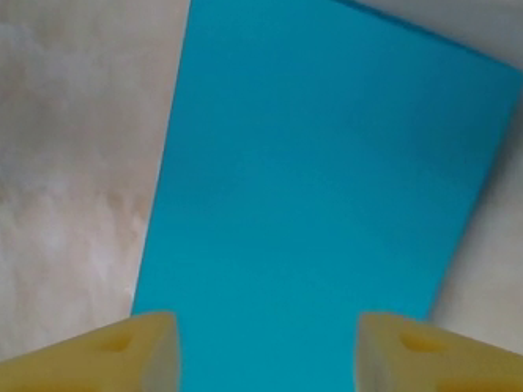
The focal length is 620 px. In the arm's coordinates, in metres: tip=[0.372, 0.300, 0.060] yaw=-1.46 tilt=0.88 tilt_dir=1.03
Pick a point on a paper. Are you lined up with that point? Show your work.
Paper: at (328, 180)
Spot straight below the gripper: (427, 283)
Offset right in the picture ≈ -0.025 m
Offset up in the picture ≈ 0.020 m
Picture right, in the arm's axes = (cos(yaw), sin(yaw)) = (cos(-1.46), sin(-1.46)) = (0.111, -0.994)
Picture up, in the arm's axes = (-sin(yaw), cos(yaw)) = (0.994, 0.111)
Move = offset right × picture right + offset up × picture up = -0.025 × (0.111, -0.994) + 0.020 × (0.994, 0.111) = (0.017, 0.027) m
New position = tip + move = (0.372, 0.300) + (0.017, 0.027) = (0.389, 0.327) m
Length of the move = √(0.017² + 0.027²) = 0.032 m
Lined up (within 0.02 m)? 0.032 ≥ 0.02, so no
